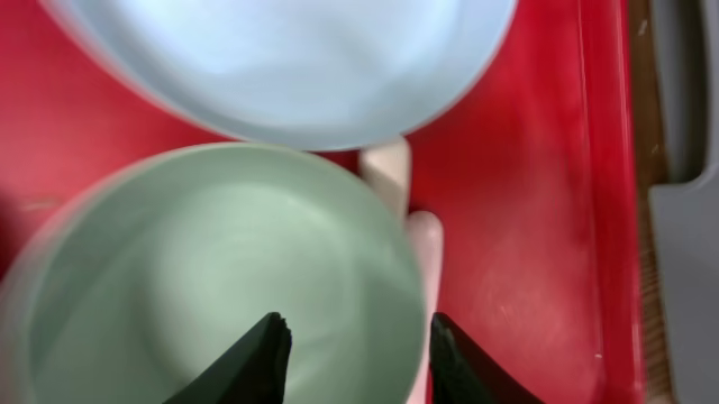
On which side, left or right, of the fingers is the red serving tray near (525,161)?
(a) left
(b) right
b
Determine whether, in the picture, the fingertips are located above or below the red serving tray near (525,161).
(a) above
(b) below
b
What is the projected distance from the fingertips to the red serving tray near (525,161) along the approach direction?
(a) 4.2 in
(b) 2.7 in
a
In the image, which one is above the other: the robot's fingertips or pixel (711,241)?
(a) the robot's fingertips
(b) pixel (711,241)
b
